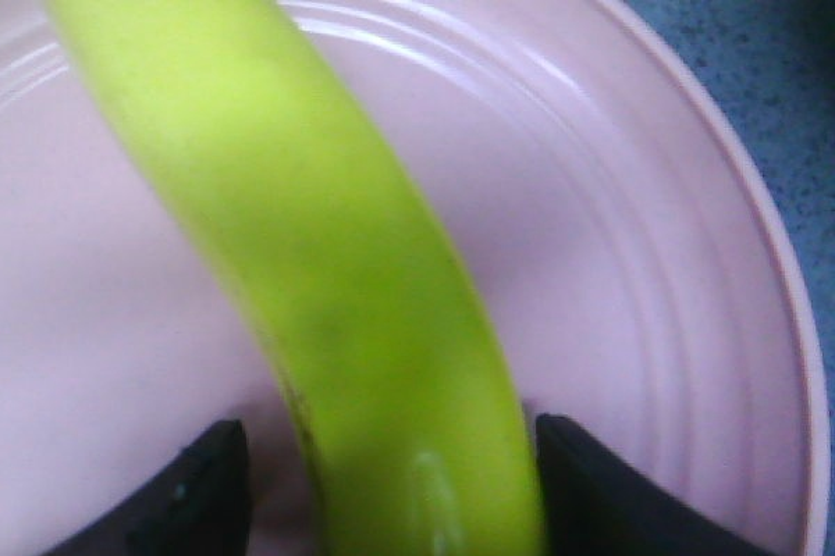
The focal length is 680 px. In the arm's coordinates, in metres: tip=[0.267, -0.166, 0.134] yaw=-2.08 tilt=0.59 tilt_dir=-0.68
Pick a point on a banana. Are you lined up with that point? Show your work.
Banana: at (362, 360)
Going straight down, the gripper lands at: (388, 500)
Offset right in the image: about -0.008 m
Offset up in the image: about 0.020 m
Image right, in the arm's axes = (cos(yaw), sin(yaw)) = (cos(-2.08), sin(-2.08)) = (-0.487, -0.873)
Image up, in the arm's axes = (-sin(yaw), cos(yaw)) = (0.873, -0.487)
Move = offset right * image right + offset up * image up = -0.008 * (-0.487, -0.873) + 0.020 * (0.873, -0.487) = (0.021, -0.003) m
Target = tip + move = (0.267, -0.166) + (0.021, -0.003) = (0.288, -0.169) m
Length of the move = sqrt(0.021^2 + (-0.003)^2) = 0.021 m
Lined up (within 0.02 m)? 0.021 >= 0.02, so no
